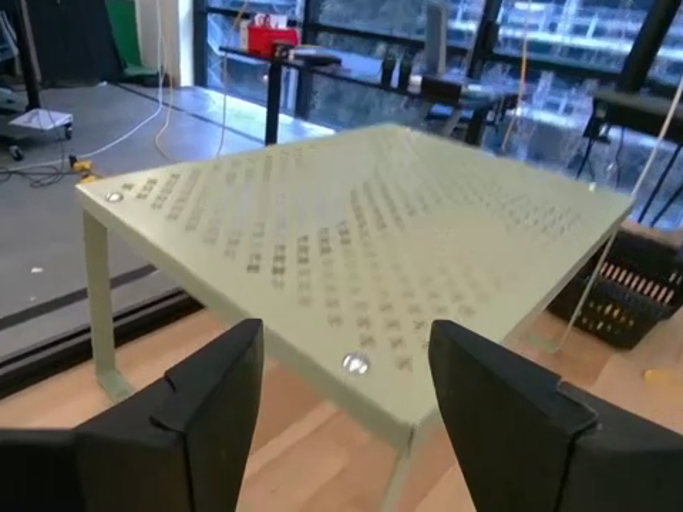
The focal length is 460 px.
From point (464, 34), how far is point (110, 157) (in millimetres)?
2532

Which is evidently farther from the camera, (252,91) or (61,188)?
(252,91)

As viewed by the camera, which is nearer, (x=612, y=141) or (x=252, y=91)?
(x=612, y=141)

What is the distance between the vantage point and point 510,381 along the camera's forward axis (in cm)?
7.6

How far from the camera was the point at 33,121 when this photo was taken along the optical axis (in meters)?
2.840

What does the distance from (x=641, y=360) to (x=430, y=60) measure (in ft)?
8.478

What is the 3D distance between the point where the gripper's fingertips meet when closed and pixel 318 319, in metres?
0.070

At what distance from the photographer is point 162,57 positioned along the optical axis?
4.394 metres

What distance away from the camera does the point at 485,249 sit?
0.832 ft

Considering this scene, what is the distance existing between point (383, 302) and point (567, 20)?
3.344 m

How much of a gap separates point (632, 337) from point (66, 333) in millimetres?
488

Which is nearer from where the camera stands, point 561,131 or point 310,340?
point 310,340

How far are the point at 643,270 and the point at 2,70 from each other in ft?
12.752

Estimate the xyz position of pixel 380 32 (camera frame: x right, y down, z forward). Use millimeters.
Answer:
(285, -1677, 3485)

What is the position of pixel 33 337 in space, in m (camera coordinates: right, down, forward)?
(-1.053, 0.280, 1.479)

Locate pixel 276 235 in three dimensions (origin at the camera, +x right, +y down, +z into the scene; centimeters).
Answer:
(-3.4, -1.1, 23.6)

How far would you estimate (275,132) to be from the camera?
2.995 metres

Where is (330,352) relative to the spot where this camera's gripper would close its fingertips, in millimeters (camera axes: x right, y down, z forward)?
(-5, 14, 53)

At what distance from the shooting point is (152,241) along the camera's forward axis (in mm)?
212

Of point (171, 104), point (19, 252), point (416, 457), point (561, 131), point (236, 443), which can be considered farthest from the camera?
point (171, 104)

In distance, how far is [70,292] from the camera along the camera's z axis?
172.4 centimetres

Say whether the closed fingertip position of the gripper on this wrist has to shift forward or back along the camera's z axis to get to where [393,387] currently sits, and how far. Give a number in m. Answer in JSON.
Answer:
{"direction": "forward", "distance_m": 0.042}

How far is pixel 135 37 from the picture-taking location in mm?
4413

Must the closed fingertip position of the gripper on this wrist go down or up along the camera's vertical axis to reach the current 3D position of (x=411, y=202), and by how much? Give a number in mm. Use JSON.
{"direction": "up", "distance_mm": 54}

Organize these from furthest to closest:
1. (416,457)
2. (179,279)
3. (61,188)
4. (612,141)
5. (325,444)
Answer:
(61,188) → (612,141) → (325,444) → (179,279) → (416,457)

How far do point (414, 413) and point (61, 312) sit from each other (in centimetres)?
182.6

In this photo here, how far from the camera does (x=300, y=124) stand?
3969 millimetres
